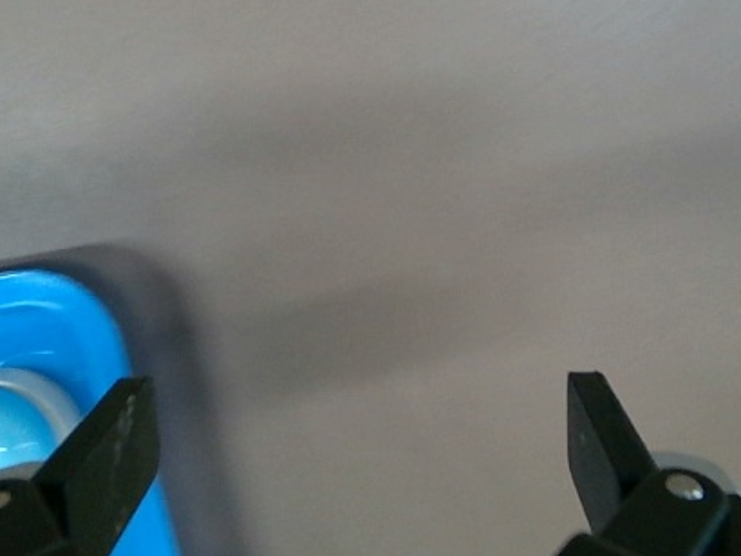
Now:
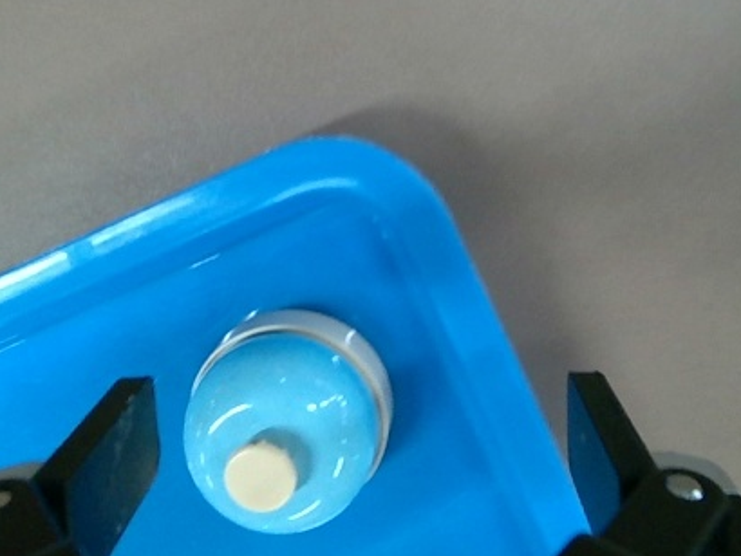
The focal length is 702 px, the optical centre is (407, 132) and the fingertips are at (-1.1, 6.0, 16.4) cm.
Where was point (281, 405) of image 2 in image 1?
out of view
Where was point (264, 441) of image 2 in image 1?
out of view
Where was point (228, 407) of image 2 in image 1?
out of view
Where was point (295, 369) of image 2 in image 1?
[2, 419]
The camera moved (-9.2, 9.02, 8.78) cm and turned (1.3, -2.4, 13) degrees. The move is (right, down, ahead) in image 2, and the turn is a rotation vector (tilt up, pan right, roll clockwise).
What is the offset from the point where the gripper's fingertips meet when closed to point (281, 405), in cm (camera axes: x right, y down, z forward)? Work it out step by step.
Match in image 1: out of view, so can't triangulate
Depth ≈ 19.7 cm
Right of the camera = (x - centre x) · depth / focal length = (281 - 407) · 19.7 / 702 = -3.5 cm
Down from the camera = (y - centre y) · depth / focal length = (405 - 132) · 19.7 / 702 = 7.7 cm
Offset = (right, down, depth) - fingertips = (-3.5, 7.7, 19.7) - (-1.1, 6.0, 16.4) = (-2.4, 1.7, 3.3) cm
Is that point where the fingertips would close? no
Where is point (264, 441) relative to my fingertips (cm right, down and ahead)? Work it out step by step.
Match in image 1: out of view, so can't triangulate
Depth ≈ 19.3 cm
Right of the camera = (x - centre x) · depth / focal length = (264 - 407) · 19.3 / 702 = -3.9 cm
Down from the camera = (y - centre y) · depth / focal length = (441 - 132) · 19.3 / 702 = 8.5 cm
Offset = (right, down, depth) - fingertips = (-3.9, 8.5, 19.3) - (-1.1, 6.0, 16.4) = (-2.8, 2.5, 2.9) cm
Is that point where the fingertips would close? no
